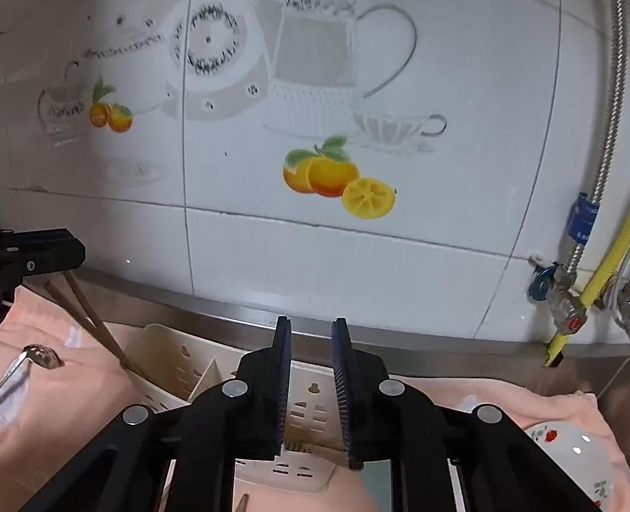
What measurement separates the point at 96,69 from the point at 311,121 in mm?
240

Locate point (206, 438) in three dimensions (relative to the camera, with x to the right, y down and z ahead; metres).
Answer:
(-0.024, 0.041, 0.062)

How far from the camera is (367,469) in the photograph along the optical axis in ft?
0.983

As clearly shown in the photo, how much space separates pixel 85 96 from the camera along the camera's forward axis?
0.253 metres

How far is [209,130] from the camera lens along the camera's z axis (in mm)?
263

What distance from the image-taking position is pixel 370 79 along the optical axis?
22.6cm

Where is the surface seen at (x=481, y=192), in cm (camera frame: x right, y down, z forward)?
(14.8, -5.5, 25.7)

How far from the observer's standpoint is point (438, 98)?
225 mm

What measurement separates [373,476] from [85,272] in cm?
43.9

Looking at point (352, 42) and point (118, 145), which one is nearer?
point (352, 42)

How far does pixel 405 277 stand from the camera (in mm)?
310

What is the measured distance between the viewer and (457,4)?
0.181 meters

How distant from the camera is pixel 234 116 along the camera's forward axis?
25.4 centimetres

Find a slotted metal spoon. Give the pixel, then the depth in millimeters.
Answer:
(44, 356), 314 millimeters

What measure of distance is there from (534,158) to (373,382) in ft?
0.860

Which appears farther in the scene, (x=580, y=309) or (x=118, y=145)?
(x=118, y=145)

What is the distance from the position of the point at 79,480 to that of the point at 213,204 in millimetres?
280

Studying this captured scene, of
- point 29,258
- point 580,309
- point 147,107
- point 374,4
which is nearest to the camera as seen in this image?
point 29,258
